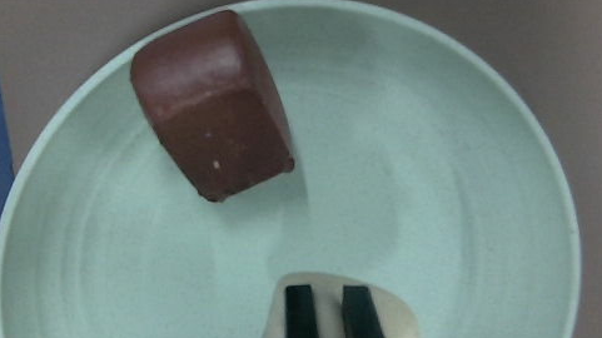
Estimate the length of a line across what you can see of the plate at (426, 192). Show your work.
Physical size ≈ 18.4 cm
Edges: (3, 218), (565, 178)
Size in the image = √((565 - 3)² + (218 - 178)²) = 563 px
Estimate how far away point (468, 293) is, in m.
0.222
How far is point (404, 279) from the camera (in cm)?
22.1
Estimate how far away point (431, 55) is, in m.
0.196
